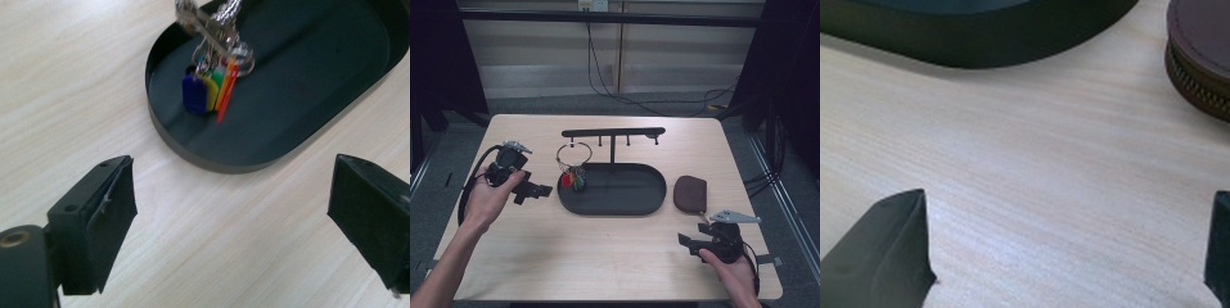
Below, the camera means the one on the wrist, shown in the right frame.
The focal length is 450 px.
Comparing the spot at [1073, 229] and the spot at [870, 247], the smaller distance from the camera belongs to the spot at [870, 247].
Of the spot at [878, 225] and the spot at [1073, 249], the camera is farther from the spot at [1073, 249].
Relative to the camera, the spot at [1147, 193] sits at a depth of 14.9 centimeters.
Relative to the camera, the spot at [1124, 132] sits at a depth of 16.5 centimeters.
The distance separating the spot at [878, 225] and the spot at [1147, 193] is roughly 9.5 centimeters.
